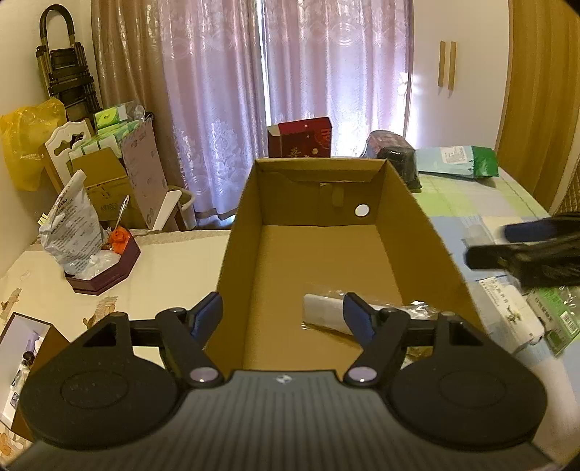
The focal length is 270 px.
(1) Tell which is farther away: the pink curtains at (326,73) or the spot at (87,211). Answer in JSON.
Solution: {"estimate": "pink curtains at (326,73)"}
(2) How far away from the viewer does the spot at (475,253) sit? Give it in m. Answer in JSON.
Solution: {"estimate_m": 0.151}
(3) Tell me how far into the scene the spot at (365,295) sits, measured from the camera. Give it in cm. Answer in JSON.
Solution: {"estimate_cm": 34.7}
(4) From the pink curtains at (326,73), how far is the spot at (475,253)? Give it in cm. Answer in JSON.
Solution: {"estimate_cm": 143.1}
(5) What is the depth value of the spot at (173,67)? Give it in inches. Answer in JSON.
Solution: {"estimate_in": 47.3}
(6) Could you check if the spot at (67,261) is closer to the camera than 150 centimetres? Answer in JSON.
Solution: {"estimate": true}
